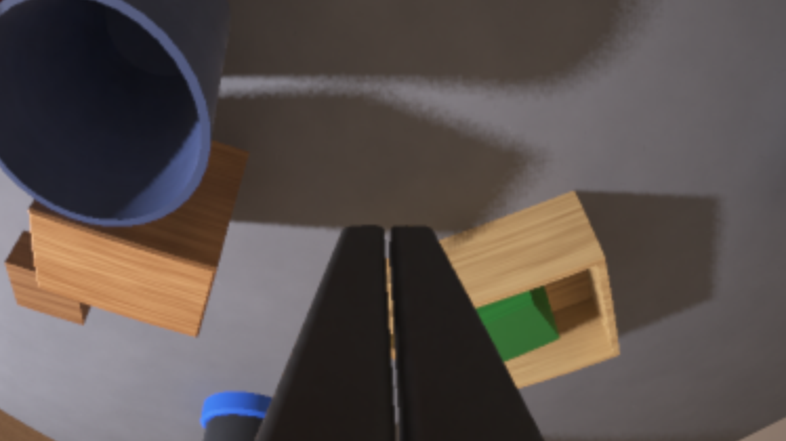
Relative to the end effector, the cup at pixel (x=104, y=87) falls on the left.
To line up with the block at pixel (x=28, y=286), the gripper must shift left.
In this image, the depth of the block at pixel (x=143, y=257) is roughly 0.187 metres.
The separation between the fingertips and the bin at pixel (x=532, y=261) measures 0.184 metres.
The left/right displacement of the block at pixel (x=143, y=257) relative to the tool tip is 0.089 metres to the left.
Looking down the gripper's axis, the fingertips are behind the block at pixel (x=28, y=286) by 0.116 metres.
